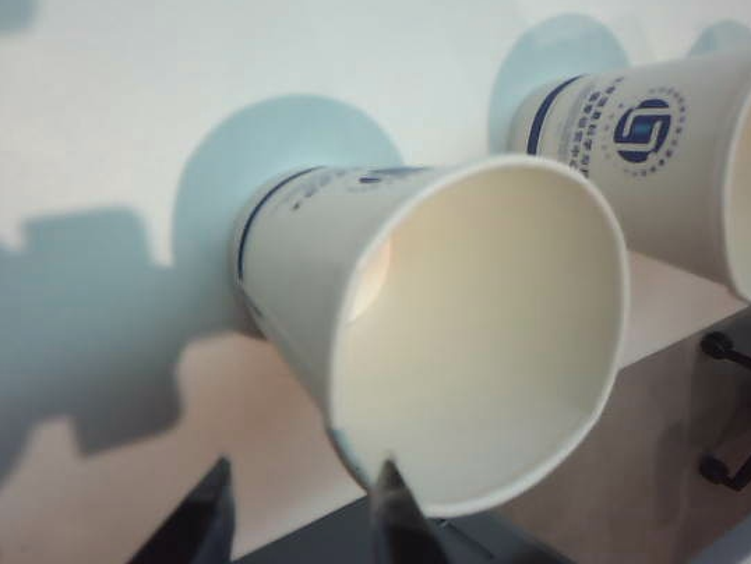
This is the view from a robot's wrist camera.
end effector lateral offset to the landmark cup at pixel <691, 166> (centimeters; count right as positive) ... 9.0
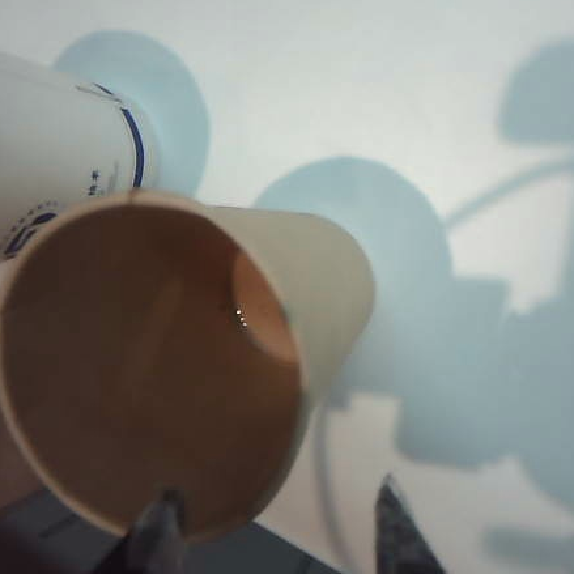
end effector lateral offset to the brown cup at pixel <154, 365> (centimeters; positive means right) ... -4.6
